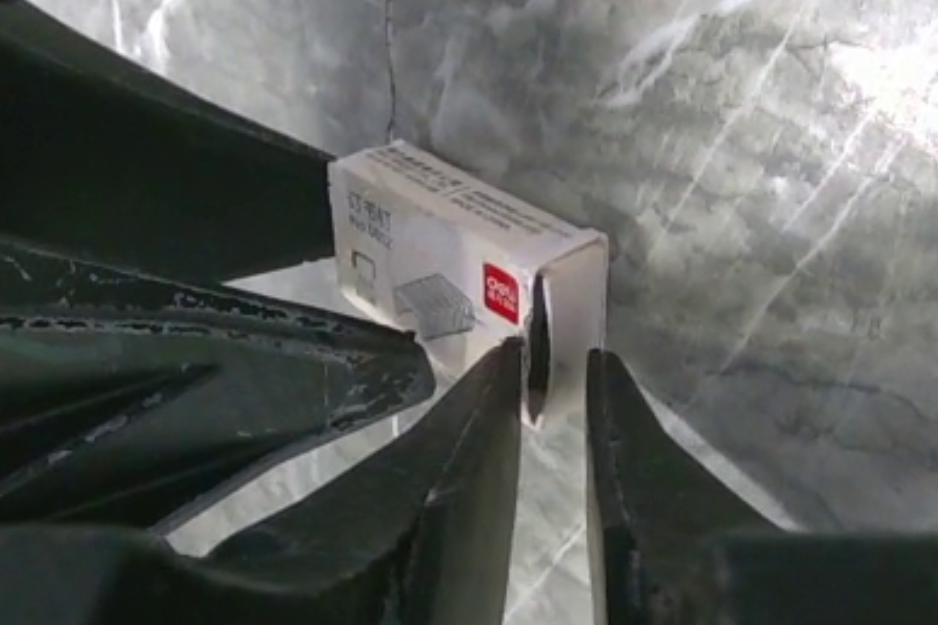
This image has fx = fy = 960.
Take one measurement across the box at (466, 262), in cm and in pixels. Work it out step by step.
Actual span ≈ 3.1 cm
Edge pixels: (426, 350), (499, 191)
Span in pixels = √((499 - 426)² + (350 - 191)²) = 175 px
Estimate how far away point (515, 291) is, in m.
0.144
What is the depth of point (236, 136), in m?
0.170
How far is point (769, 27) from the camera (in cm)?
11.7
